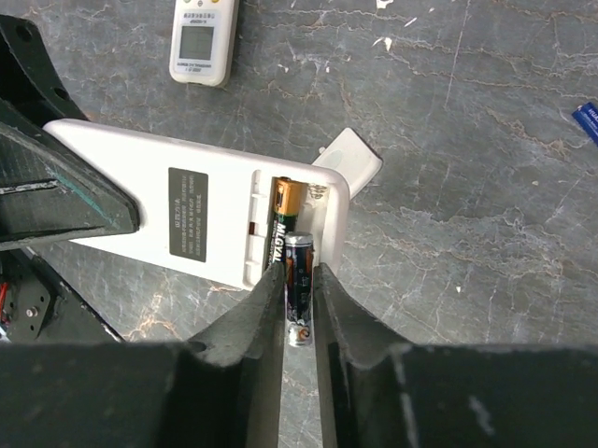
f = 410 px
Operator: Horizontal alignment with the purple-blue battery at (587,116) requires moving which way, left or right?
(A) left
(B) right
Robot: (B)
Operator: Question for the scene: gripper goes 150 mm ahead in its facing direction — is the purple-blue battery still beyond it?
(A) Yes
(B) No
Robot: (B)
